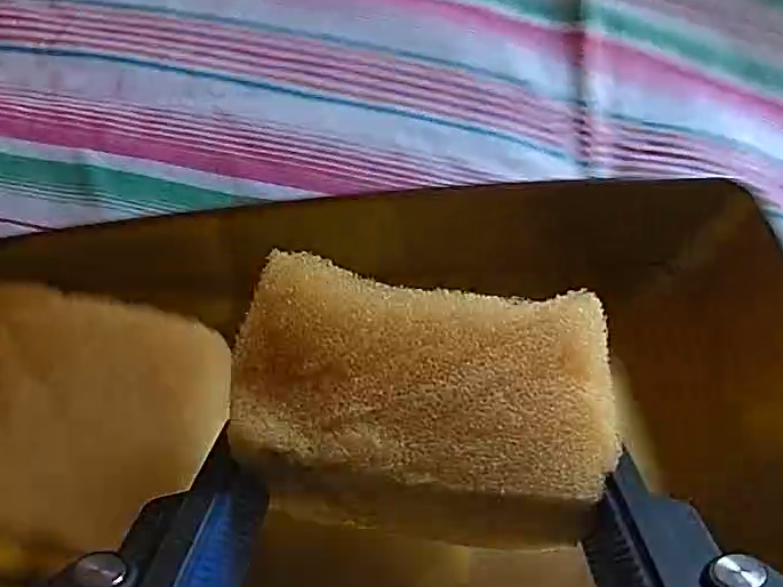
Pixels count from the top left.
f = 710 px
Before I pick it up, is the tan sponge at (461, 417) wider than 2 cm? yes
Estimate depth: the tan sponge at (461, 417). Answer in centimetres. 10.6 cm
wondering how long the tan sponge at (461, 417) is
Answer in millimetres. 61 mm
